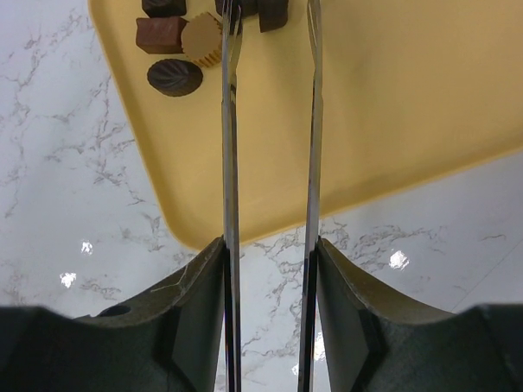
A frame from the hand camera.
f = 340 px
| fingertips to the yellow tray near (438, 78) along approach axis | 3.8 inches |
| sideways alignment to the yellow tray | right by 3.8 inches |
